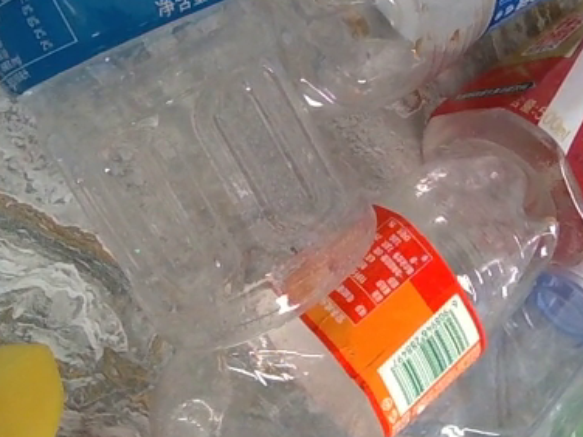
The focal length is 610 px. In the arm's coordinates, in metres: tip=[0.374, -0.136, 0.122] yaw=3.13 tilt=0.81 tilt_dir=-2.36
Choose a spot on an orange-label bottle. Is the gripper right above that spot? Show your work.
Orange-label bottle: pixel (379, 346)
Going straight down, the gripper lands at: (177, 312)
Offset right in the image ≈ 0.043 m
Offset up in the image ≈ -0.010 m
Image right, in the arm's axes = (cos(yaw), sin(yaw)) = (cos(3.13), sin(3.13)) = (-1.000, 0.012)
Image up, in the arm's axes = (-sin(yaw), cos(yaw)) = (-0.012, -1.000)
Move = offset right · image right + offset up · image up = 0.043 · (-1.000, 0.012) + (-0.010) · (-0.012, -1.000) = (-0.043, 0.011) m
Target = tip + move = (0.374, -0.136) + (-0.043, 0.011) = (0.331, -0.125) m
Length of the move = √((-0.043)² + 0.011²) = 0.044 m
Lined up (within 0.02 m)? 0.044 ≥ 0.02, so no
